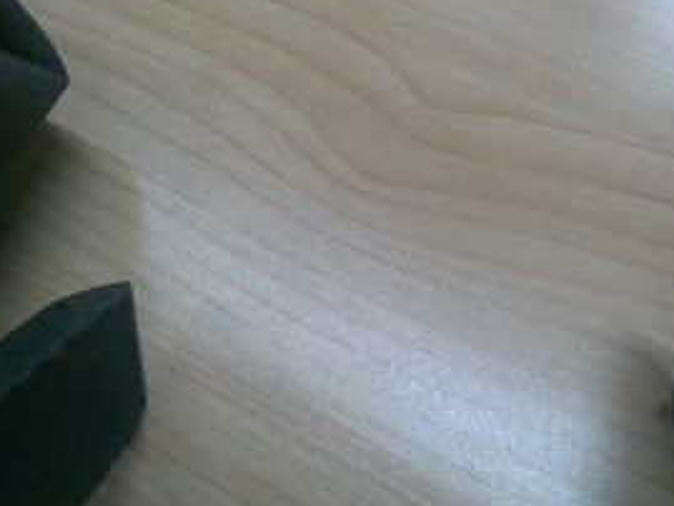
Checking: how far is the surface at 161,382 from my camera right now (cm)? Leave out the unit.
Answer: 10.2
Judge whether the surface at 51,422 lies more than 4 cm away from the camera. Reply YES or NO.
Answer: YES
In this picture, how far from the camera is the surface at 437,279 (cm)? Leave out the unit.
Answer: 10.8
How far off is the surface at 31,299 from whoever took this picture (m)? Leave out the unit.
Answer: 0.110
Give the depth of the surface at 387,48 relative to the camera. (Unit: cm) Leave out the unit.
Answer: 13.7
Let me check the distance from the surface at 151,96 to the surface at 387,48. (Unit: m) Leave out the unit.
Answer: 0.059
